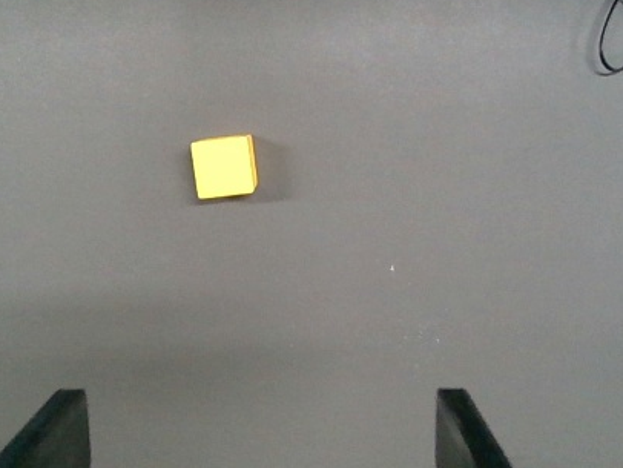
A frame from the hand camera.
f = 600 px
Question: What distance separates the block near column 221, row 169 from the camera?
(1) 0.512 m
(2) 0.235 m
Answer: (1) 0.512 m

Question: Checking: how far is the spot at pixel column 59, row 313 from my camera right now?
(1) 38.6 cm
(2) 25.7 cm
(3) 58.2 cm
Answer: (3) 58.2 cm

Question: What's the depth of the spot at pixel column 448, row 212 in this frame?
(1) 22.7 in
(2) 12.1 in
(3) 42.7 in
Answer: (1) 22.7 in

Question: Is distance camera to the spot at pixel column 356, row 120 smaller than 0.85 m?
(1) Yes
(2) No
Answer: (1) Yes

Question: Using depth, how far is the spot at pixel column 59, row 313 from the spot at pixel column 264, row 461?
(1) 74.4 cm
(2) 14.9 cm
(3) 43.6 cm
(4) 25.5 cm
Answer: (4) 25.5 cm

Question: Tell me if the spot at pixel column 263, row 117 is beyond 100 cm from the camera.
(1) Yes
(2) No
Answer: (2) No

